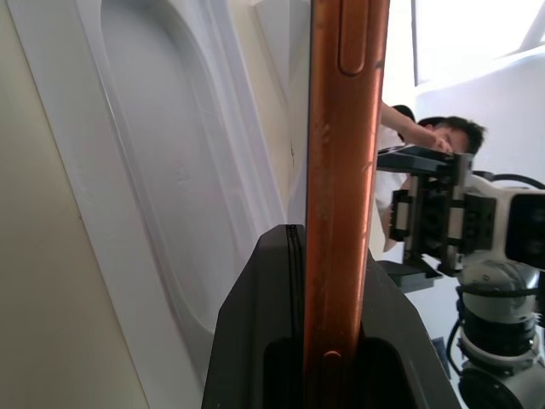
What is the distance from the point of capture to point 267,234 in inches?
3.41

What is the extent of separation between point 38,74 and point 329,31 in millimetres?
94

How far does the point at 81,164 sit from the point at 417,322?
0.344ft

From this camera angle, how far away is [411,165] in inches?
8.59

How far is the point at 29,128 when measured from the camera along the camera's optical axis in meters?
0.096

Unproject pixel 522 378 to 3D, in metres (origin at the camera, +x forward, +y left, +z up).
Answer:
(0.306, -0.228, -0.161)

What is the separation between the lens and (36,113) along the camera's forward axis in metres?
0.098

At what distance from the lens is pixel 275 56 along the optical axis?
299 millimetres

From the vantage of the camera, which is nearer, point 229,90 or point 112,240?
point 112,240

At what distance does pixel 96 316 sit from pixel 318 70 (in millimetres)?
100

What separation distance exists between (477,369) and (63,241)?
14.73 inches

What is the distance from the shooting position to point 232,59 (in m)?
0.217

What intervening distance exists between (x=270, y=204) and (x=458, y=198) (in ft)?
0.401

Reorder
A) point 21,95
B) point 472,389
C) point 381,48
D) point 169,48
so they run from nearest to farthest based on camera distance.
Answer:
1. point 381,48
2. point 21,95
3. point 169,48
4. point 472,389

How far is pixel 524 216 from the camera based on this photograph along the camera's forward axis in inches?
7.72

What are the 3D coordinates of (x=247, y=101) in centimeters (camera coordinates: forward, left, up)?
(22.3, 1.8, 6.9)

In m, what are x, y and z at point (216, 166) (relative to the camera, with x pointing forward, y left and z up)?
(0.193, 0.033, 0.022)

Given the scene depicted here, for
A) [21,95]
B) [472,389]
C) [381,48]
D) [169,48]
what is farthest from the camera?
[472,389]

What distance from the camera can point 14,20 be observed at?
0.312 feet

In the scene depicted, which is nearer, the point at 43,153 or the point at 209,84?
the point at 43,153

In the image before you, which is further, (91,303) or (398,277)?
(398,277)

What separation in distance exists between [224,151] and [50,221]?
115mm

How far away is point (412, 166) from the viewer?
0.219 m
